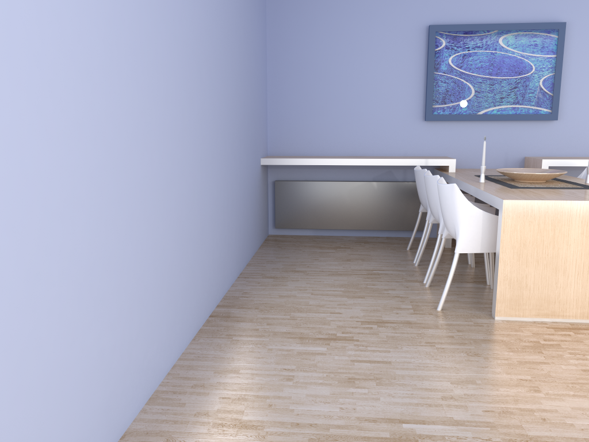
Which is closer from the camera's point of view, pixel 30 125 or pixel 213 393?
pixel 30 125

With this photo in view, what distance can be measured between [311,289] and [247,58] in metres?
1.94

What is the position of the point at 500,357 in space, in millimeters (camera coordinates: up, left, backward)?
(-676, -1022, -2535)

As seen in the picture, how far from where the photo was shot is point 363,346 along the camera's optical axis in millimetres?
2668

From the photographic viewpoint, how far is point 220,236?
3.35 meters

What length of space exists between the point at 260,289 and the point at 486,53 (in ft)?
10.5

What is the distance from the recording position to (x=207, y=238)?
9.97ft

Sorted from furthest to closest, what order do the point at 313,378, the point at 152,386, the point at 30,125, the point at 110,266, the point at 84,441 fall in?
the point at 313,378, the point at 152,386, the point at 110,266, the point at 84,441, the point at 30,125

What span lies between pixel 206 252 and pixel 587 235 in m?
2.19

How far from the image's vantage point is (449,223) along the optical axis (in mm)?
3225

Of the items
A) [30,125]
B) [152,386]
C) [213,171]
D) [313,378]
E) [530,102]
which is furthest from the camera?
[530,102]

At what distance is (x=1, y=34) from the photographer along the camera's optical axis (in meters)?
1.20

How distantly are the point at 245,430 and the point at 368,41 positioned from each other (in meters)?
4.14

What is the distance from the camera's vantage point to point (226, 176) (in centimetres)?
349

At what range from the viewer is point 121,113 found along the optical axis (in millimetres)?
1845

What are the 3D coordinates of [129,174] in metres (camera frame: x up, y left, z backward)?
(0.18, 0.62, -1.92)

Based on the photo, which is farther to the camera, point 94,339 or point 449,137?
point 449,137

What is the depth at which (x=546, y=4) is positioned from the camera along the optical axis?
15.8ft

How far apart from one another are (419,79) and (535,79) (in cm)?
109

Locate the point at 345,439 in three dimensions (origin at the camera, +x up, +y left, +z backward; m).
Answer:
(-0.80, -0.19, -1.86)

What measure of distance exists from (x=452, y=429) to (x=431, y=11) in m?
4.17

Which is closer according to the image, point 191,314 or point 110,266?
point 110,266

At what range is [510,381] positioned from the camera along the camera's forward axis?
90.3 inches
